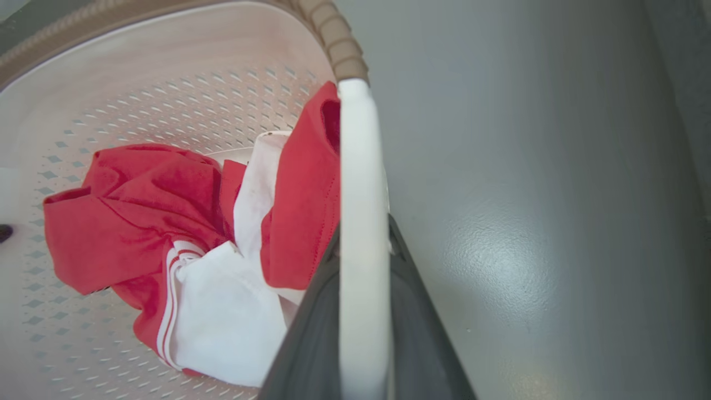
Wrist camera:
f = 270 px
the point at <173, 58> depth (from camera)	15.4 cm
lens-to-point at <280, 96> distance	18.0 cm
estimated depth of the point at <644, 85>	17.3 cm
lens-to-point at <280, 65> distance	15.6 cm
depth reading for the point at <230, 360>	16.9 cm
the point at <622, 37> z distance from camera	18.7 cm
